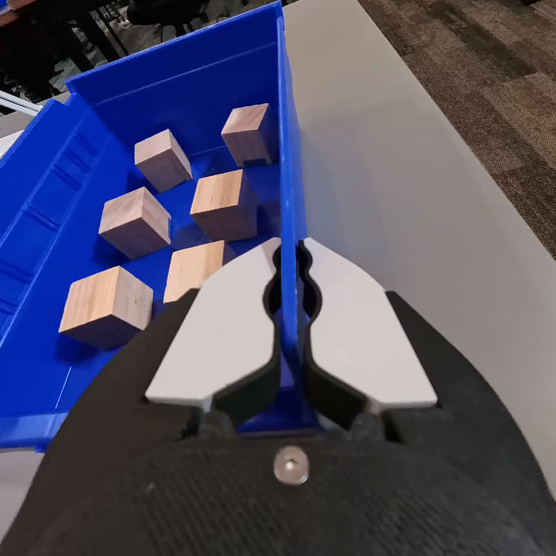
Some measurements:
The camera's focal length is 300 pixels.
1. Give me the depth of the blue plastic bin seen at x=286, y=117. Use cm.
roughly 14.7 cm
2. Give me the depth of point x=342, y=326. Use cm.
roughly 8.4 cm
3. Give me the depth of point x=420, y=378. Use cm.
roughly 7.0 cm
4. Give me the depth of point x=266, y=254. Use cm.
roughly 11.5 cm
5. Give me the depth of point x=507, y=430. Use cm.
roughly 6.0 cm
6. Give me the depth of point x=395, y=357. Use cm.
roughly 7.5 cm
